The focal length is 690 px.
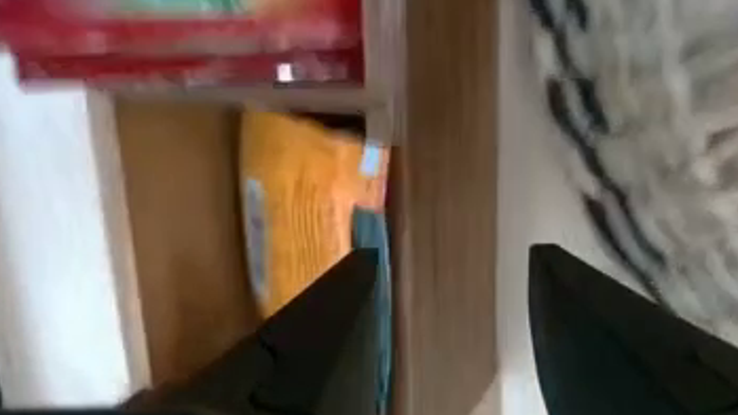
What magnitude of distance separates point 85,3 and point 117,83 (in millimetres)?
16

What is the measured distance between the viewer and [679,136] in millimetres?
135

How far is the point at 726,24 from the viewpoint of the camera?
0.408ft

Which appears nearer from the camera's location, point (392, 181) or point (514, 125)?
point (392, 181)

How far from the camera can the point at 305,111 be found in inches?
5.53

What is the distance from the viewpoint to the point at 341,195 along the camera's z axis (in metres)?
0.133

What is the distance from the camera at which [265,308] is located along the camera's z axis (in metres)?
0.173

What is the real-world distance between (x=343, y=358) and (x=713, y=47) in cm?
9.8

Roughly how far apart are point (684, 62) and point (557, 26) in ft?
0.088

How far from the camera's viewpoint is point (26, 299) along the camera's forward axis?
27.8cm

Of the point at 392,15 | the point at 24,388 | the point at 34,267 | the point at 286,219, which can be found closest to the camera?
the point at 392,15

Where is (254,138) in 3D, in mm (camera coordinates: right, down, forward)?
(-26, -16, 156)

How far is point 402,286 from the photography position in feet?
0.418

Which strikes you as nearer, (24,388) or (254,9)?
(254,9)

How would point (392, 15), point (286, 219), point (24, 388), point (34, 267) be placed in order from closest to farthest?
point (392, 15), point (286, 219), point (34, 267), point (24, 388)

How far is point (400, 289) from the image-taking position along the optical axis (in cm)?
12.8

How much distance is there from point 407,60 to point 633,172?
0.059 meters

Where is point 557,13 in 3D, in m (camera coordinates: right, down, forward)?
(0.040, -0.041, 0.141)

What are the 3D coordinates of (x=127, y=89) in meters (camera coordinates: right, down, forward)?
(-0.046, -0.023, 0.132)

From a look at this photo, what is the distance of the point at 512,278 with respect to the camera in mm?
170

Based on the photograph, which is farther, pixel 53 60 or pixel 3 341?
pixel 3 341

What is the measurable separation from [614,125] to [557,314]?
66mm

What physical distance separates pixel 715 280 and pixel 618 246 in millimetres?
21
